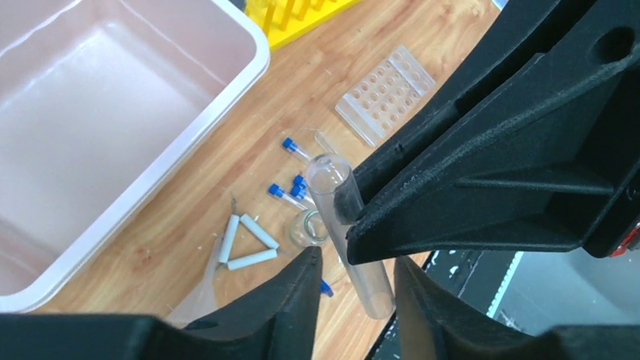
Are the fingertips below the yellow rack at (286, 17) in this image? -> Yes.
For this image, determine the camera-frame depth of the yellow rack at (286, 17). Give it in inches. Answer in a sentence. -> The yellow rack at (286, 17) sits 18.7 inches from the camera.
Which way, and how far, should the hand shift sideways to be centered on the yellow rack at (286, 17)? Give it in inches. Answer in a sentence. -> The off-center distance of the yellow rack at (286, 17) from the gripper centerline is 3.9 inches left.
